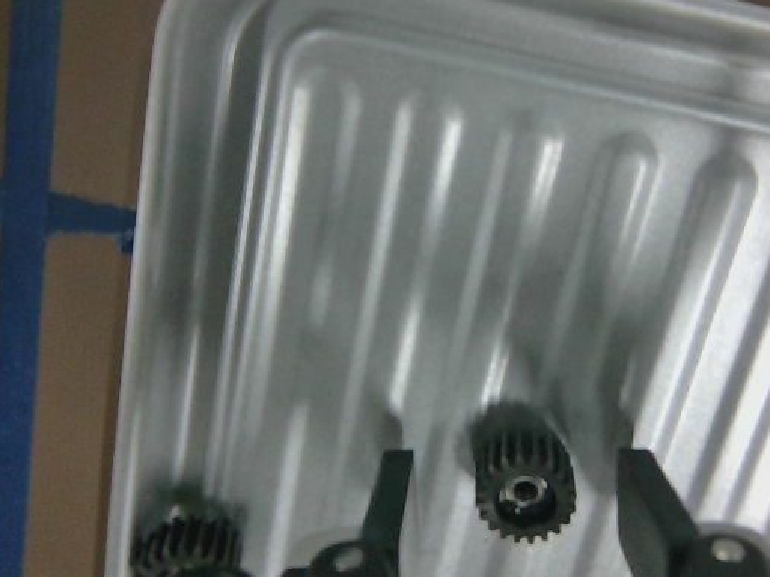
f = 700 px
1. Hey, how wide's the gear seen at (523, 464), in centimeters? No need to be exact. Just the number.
2
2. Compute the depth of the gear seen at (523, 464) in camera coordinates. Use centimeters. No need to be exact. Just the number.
14
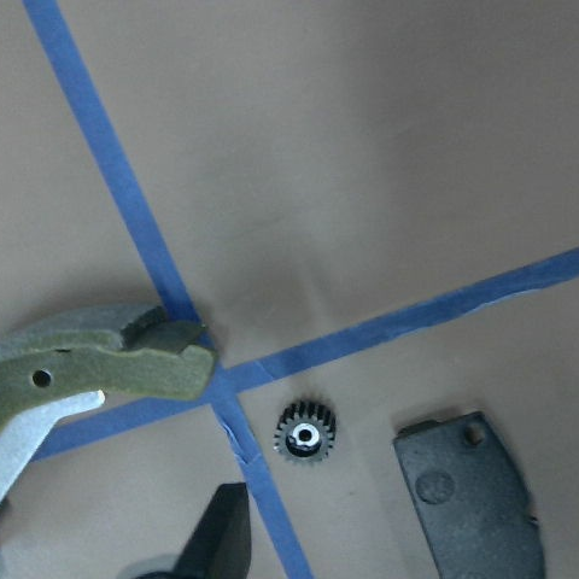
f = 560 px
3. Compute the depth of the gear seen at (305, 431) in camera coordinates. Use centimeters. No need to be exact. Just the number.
21
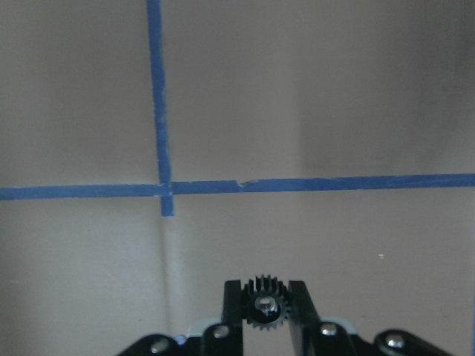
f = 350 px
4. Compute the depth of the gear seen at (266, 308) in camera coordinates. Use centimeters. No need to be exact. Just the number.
14
